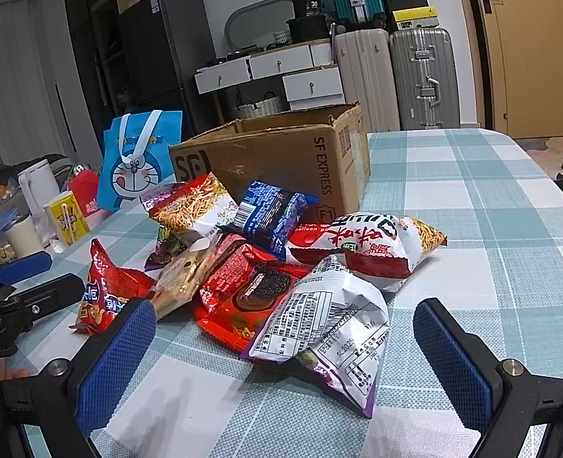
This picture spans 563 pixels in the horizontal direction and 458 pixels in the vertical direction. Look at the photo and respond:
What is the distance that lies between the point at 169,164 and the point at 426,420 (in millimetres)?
783

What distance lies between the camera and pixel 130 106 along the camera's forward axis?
253.4 cm

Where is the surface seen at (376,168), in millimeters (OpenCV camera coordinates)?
(148, -92, 467)

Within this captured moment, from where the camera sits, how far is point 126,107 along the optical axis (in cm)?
256.5

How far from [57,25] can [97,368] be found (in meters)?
4.054

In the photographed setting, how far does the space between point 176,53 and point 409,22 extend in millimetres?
1687

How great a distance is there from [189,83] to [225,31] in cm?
58.5

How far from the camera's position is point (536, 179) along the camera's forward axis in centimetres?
32.1

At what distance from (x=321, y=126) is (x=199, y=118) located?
7.510ft

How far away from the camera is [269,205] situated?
0.951 ft

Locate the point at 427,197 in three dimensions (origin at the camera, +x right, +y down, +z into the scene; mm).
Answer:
(179, -37, 353)

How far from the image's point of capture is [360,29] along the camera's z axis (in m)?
1.587

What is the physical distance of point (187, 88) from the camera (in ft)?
7.175

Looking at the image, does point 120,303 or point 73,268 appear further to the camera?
point 73,268

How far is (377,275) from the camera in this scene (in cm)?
19.8

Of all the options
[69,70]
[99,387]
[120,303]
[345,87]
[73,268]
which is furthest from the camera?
[69,70]

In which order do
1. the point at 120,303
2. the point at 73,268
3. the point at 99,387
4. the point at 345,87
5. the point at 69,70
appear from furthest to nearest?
the point at 69,70
the point at 345,87
the point at 73,268
the point at 120,303
the point at 99,387

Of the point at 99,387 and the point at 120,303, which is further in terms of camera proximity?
the point at 120,303

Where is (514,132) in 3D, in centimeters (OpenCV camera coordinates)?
(166.4, -66.4, 170.9)

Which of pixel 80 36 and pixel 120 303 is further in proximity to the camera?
pixel 80 36

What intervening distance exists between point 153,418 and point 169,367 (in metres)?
0.048

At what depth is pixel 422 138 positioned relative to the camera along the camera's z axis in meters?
0.560

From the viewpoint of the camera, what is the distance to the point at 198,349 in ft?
0.755
